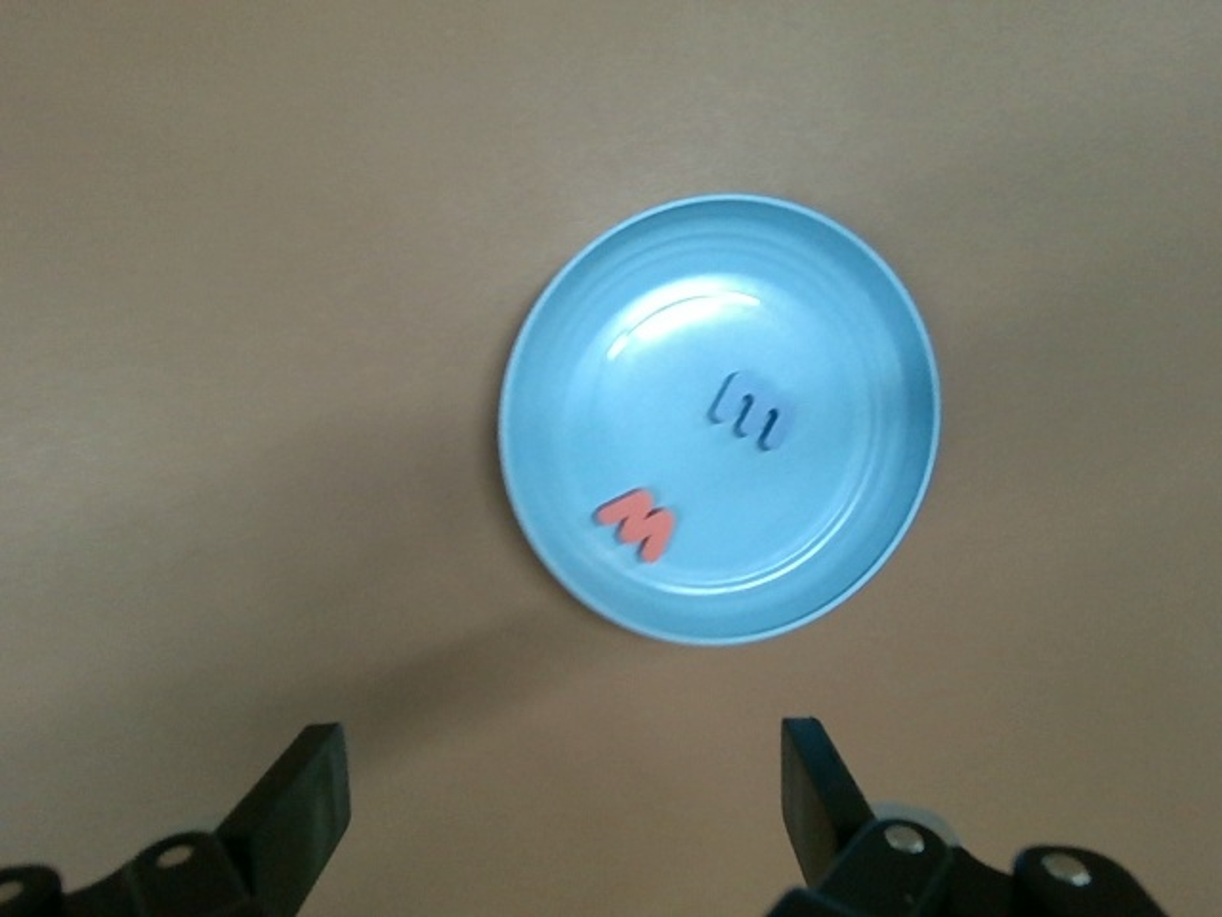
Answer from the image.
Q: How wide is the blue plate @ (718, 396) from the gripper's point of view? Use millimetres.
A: 197 millimetres.
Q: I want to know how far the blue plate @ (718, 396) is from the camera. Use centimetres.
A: 33.7 centimetres.
